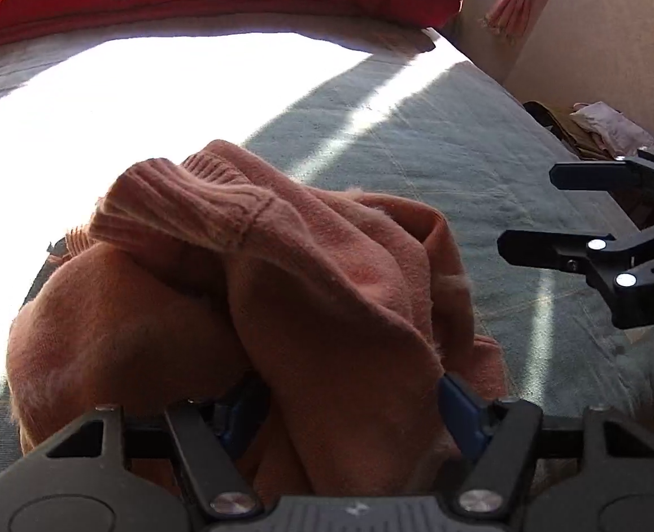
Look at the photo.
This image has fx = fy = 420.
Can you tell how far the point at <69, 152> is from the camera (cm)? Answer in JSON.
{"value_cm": 34.8}
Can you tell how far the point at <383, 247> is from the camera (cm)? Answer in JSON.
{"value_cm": 21.6}
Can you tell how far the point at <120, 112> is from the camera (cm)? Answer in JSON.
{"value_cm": 40.3}
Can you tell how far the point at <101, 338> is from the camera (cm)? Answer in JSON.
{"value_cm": 12.9}
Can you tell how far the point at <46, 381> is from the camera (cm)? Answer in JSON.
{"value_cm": 12.1}
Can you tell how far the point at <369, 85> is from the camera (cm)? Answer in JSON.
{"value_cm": 57.5}
